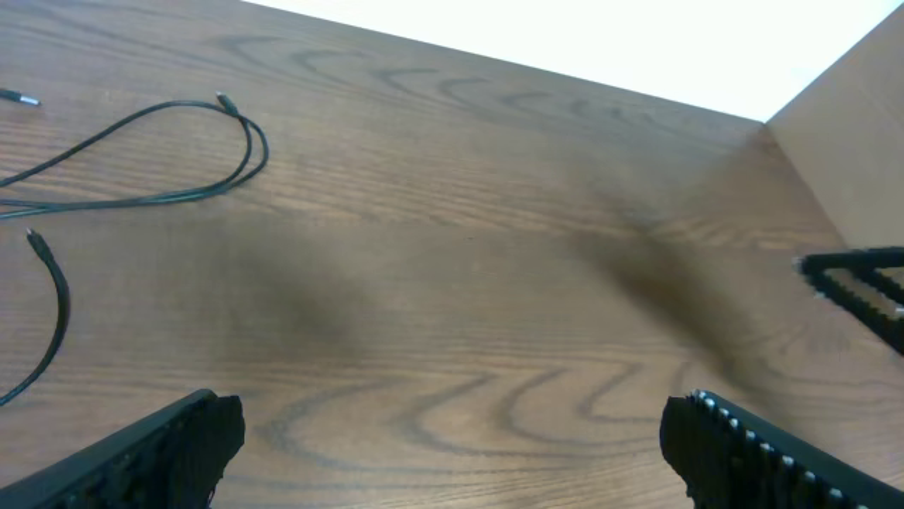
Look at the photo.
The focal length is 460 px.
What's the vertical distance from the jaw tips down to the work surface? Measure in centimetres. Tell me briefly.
The drop is 32.1 cm.
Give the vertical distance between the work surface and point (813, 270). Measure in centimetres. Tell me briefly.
Its height is 25.1 cm.
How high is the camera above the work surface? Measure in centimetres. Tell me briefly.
It's 41.4 cm up.
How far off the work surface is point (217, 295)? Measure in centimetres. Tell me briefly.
Its height is 0.0 cm.
